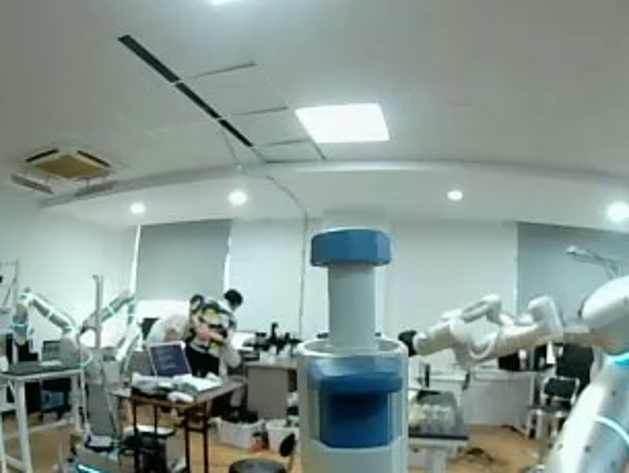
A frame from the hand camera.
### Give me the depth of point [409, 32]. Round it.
About 207 cm

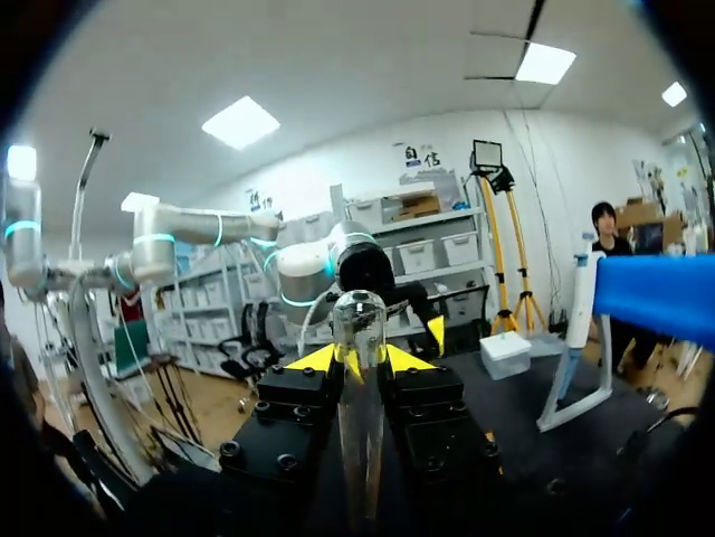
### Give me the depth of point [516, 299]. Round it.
About 197 cm

